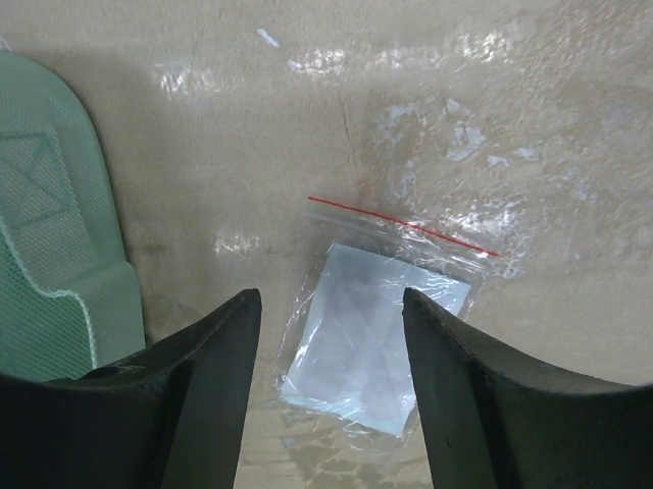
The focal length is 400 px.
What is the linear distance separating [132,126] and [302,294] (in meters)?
0.104

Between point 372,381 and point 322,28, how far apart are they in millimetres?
161

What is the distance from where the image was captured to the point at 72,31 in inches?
6.16

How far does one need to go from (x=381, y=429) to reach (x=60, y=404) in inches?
7.68

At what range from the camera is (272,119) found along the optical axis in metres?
0.165

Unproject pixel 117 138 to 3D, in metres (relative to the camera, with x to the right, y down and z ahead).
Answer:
(-0.093, -0.048, 0.170)

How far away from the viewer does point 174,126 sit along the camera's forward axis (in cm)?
16.7

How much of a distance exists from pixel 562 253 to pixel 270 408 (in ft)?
0.538

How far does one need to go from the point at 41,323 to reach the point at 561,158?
0.204 metres

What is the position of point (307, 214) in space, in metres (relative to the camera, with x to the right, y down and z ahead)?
(-0.012, -0.016, 0.177)

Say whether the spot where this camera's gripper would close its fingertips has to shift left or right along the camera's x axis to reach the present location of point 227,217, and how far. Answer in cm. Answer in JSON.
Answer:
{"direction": "left", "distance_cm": 4.7}

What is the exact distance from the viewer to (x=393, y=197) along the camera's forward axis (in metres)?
0.173

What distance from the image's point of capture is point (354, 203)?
0.573 feet

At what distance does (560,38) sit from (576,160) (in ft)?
0.157

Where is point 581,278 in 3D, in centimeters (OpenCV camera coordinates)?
(11.3, 1.3, 18.2)

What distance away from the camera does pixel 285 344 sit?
201 millimetres

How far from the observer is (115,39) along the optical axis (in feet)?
0.514

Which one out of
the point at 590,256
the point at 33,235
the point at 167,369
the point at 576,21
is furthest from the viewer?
the point at 590,256

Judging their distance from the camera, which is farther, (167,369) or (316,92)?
(316,92)

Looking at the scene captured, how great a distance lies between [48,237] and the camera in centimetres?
13.3

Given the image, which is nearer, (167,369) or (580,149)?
(167,369)

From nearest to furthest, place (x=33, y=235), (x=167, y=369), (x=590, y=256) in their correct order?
1. (x=167, y=369)
2. (x=33, y=235)
3. (x=590, y=256)

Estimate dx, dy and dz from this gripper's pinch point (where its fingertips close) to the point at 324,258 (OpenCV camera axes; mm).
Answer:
(-3, -15, 35)

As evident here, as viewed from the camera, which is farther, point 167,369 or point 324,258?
point 324,258

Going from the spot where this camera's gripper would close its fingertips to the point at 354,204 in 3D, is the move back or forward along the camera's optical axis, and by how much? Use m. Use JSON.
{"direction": "forward", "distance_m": 0.026}

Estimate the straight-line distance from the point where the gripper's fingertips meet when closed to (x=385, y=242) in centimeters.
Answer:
4.5

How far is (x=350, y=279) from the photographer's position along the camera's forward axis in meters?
0.186
